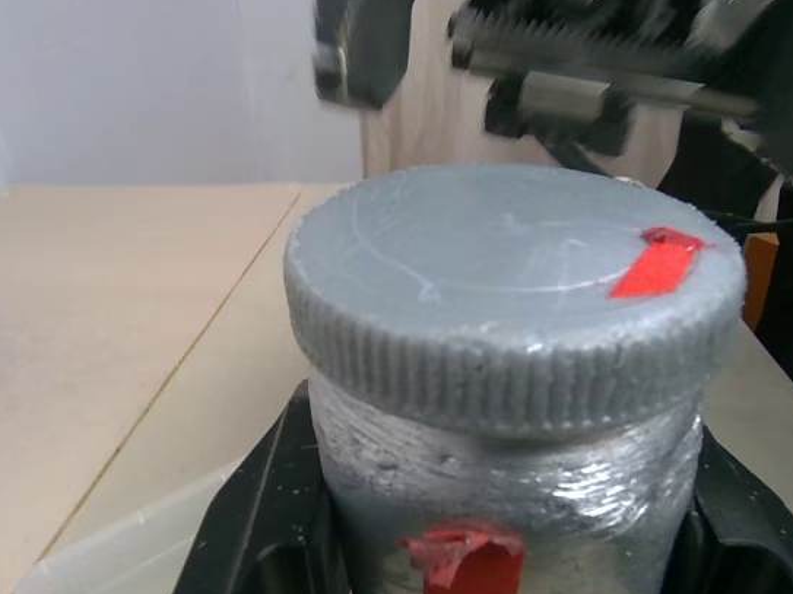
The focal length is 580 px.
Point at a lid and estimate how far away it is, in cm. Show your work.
Position in the image: (513, 308)
Endpoints: (288, 301), (739, 301)
Span in the image = 739 - 288 = 451 px
True span: about 4.3 cm
Depth = focal length * true span / span in the image = 580 * 4.3 / 451 = 5.5 cm
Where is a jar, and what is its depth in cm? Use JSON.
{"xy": [513, 558], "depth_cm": 5.7}
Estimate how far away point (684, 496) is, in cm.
6.1
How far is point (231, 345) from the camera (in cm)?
38.2
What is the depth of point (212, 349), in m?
0.380
